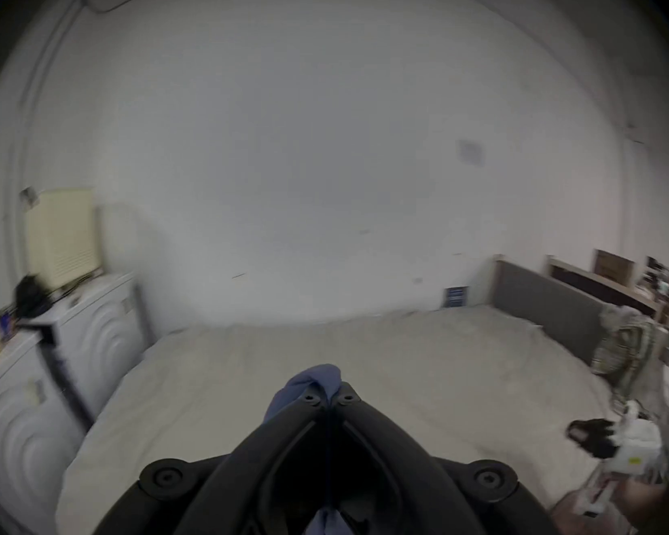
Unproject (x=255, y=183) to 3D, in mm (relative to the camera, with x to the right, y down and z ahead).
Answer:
(-378, -408, 1026)

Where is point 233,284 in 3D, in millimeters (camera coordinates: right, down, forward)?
(-527, 82, 1123)

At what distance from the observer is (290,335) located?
3.373 ft

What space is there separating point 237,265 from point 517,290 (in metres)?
1.59

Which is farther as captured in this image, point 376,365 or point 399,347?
point 399,347

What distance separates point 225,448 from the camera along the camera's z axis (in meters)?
0.44

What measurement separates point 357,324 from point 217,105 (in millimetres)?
1344

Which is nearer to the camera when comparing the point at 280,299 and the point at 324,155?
the point at 324,155

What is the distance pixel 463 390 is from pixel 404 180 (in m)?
1.02

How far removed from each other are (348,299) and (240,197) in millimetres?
770

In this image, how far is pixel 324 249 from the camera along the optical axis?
45.84 inches

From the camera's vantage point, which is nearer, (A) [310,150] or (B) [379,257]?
(A) [310,150]

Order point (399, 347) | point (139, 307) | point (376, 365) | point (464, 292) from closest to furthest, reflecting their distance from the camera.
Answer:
point (376, 365)
point (399, 347)
point (139, 307)
point (464, 292)

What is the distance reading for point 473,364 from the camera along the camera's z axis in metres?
0.77

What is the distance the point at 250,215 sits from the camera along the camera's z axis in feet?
3.48

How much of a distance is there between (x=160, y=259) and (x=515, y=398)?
68.08 inches

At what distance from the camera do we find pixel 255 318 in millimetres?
1184

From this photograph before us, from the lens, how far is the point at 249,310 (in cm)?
116.9

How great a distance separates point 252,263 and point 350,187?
0.62 metres

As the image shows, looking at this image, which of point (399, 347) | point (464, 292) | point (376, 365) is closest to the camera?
point (376, 365)

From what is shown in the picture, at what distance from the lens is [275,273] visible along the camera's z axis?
3.770 ft

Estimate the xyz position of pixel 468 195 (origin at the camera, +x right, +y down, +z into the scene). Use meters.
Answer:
(0.826, -0.450, 1.231)

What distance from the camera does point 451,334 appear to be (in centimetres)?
101.8
